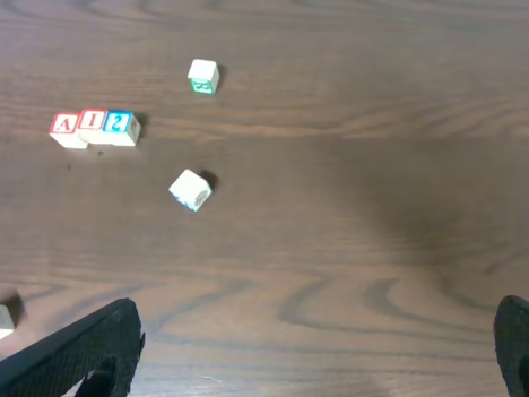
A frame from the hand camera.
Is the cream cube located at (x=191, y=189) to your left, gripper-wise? yes
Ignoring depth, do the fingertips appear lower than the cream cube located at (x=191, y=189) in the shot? yes
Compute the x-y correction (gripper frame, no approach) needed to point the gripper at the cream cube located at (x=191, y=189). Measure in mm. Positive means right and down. (-134, 93)
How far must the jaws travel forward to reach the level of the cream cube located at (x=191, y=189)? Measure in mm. 295
